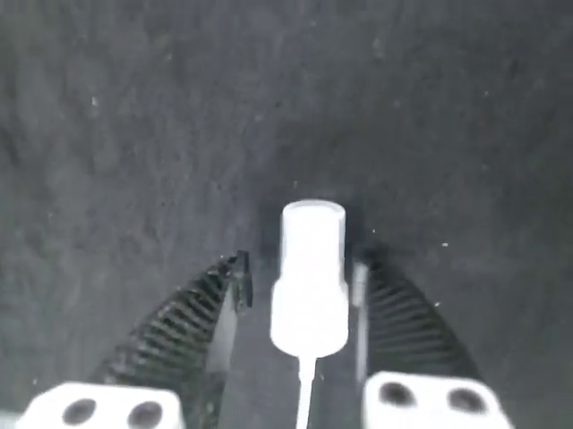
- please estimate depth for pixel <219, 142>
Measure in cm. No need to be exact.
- Around 11 centimeters
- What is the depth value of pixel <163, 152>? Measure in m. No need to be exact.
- Around 0.12 meters
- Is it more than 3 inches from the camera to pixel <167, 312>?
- Yes
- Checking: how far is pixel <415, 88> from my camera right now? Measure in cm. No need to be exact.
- Around 11 centimeters
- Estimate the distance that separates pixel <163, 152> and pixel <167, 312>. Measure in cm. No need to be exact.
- Around 5 centimeters
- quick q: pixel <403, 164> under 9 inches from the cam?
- Yes
